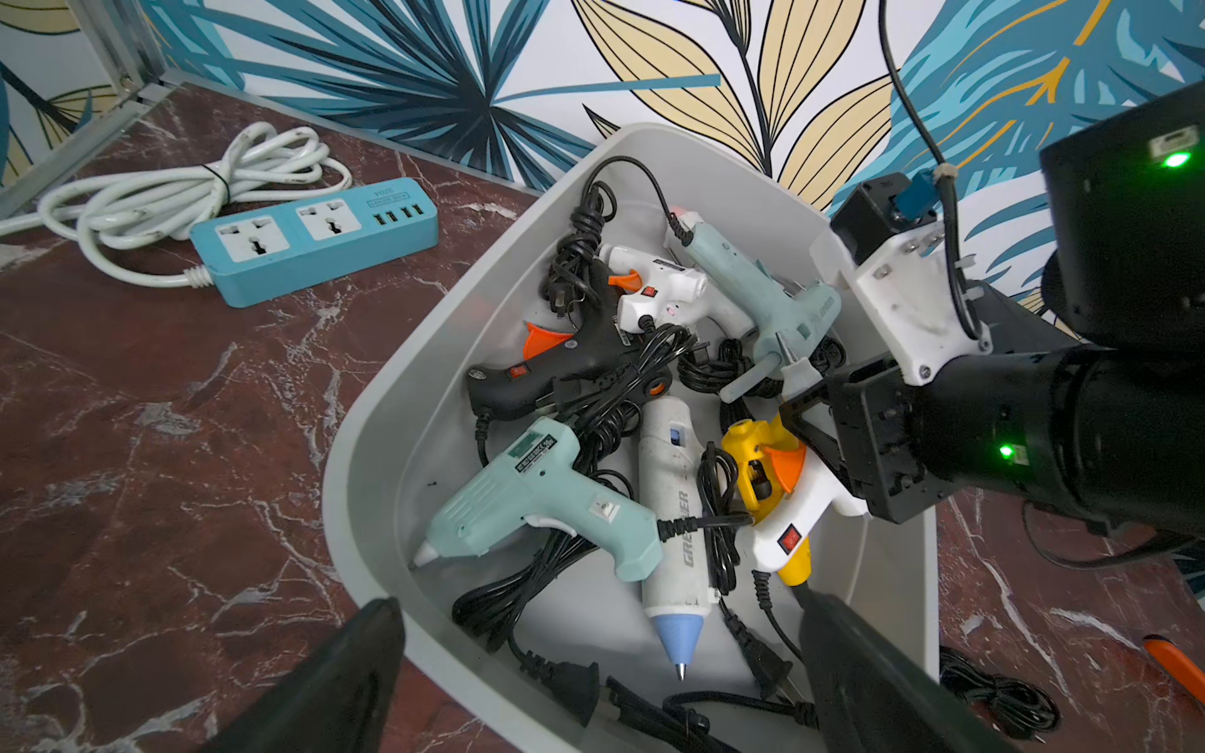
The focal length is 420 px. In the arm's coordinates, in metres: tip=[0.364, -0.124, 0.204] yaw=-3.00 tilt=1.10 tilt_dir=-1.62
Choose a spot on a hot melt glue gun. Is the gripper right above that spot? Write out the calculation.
Hot melt glue gun: pixel (529, 487)
Going straight down, the gripper lands at: (491, 653)
Gap right in the image ≈ 0.006 m
Gap up in the image ≈ 0.075 m
Image right, in the arm's axes = (cos(yaw), sin(yaw)) = (cos(-3.00), sin(-3.00)) = (-0.990, -0.141)
Image up, in the arm's axes = (-sin(yaw), cos(yaw)) = (0.141, -0.990)
Move = gap right * image right + gap up * image up = 0.006 * (-0.990, -0.141) + 0.075 * (0.141, -0.990) = (0.005, -0.075) m
New position = tip + move = (0.364, -0.124) + (0.005, -0.075) = (0.369, -0.199) m
Distance to move = sqrt(0.005^2 + (-0.075)^2) = 0.075 m
Lined up (within 0.02 m)? 0.075 >= 0.02, so no
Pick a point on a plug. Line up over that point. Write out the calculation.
Plug: pixel (273, 249)
Going straight down, the gripper lands at: (491, 653)
Gap right in the image ≈ -0.182 m
Gap up in the image ≈ 0.220 m
Image right, in the arm's axes = (cos(yaw), sin(yaw)) = (cos(-3.00), sin(-3.00)) = (-0.990, -0.141)
Image up, in the arm's axes = (-sin(yaw), cos(yaw)) = (0.141, -0.990)
Move = gap right * image right + gap up * image up = -0.182 * (-0.990, -0.141) + 0.220 * (0.141, -0.990) = (0.211, -0.192) m
New position = tip + move = (0.364, -0.124) + (0.211, -0.192) = (0.575, -0.316) m
Distance to move = sqrt(0.211^2 + (-0.192)^2) = 0.285 m
Already lined up (within 0.02 m)? 0.285 >= 0.02, so no
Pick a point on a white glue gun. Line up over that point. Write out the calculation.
White glue gun: pixel (688, 288)
Going straight down, the gripper lands at: (491, 653)
Gap right in the image ≈ 0.121 m
Gap up in the image ≈ 0.246 m
Image right, in the arm's axes = (cos(yaw), sin(yaw)) = (cos(-3.00), sin(-3.00)) = (-0.990, -0.141)
Image up, in the arm's axes = (-sin(yaw), cos(yaw)) = (0.141, -0.990)
Move = gap right * image right + gap up * image up = 0.121 * (-0.990, -0.141) + 0.246 * (0.141, -0.990) = (-0.085, -0.261) m
New position = tip + move = (0.364, -0.124) + (-0.085, -0.261) = (0.279, -0.385) m
Distance to move = sqrt((-0.085)^2 + (-0.261)^2) = 0.274 m
Already lined up (within 0.02 m)? 0.274 >= 0.02, so no
